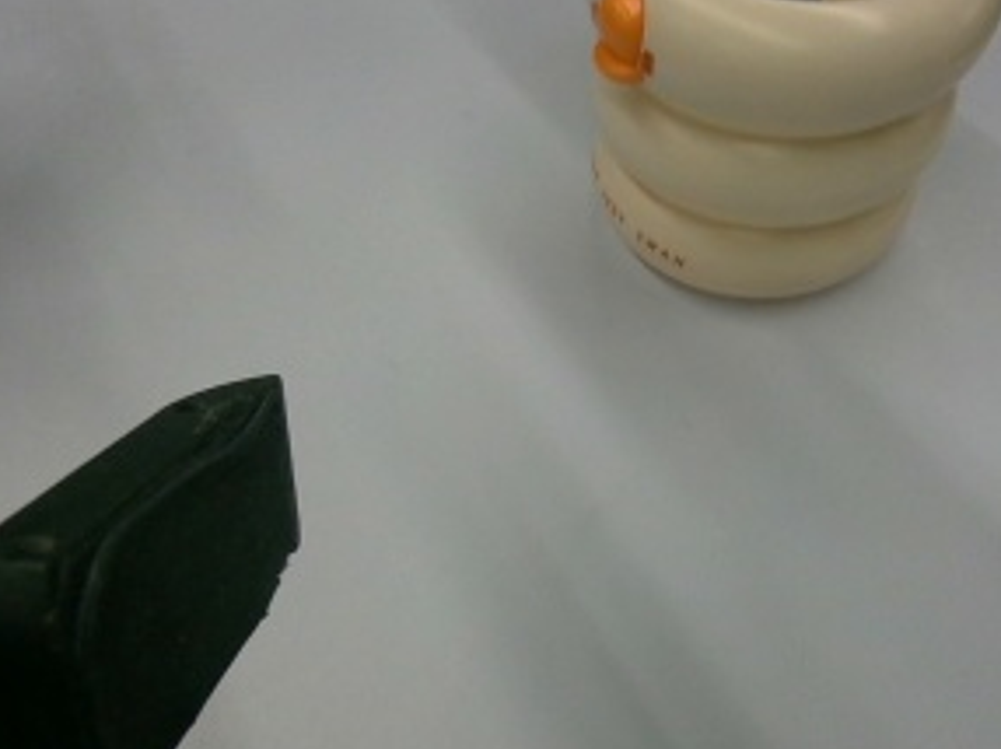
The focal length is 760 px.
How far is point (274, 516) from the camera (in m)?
0.080
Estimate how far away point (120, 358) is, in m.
0.237
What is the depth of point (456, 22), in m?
0.321
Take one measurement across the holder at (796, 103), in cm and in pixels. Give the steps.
Physical size ≈ 9.0 cm
Edges: (603, 119), (950, 119)
Size in the image = 950 − 603 = 347 px
